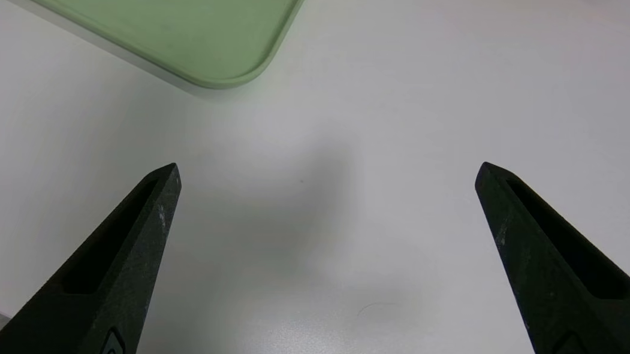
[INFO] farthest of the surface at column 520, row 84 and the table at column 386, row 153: The surface at column 520, row 84.
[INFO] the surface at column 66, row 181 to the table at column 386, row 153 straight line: 0.178 meters.
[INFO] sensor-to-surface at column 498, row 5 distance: 0.295 meters.
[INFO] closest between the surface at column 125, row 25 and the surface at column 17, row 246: The surface at column 17, row 246.
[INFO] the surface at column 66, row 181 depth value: 0.188 meters.
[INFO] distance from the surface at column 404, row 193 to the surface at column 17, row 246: 0.207 meters.
